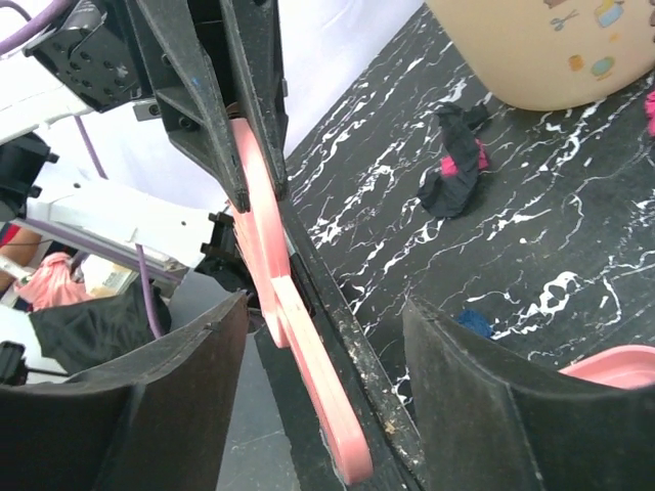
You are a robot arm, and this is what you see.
Question: To get the beige bucket @ [547, 55] out of the picture by the shortest sideways route, do I slide it left or right?
Answer: right

Question: Want the pink dustpan @ [624, 367] closer to the image centre? Push it from which side, right or left?
Answer: right

Question: Would the pink dustpan @ [624, 367] be left of centre in a horizontally flipped copy of this image?
Answer: yes

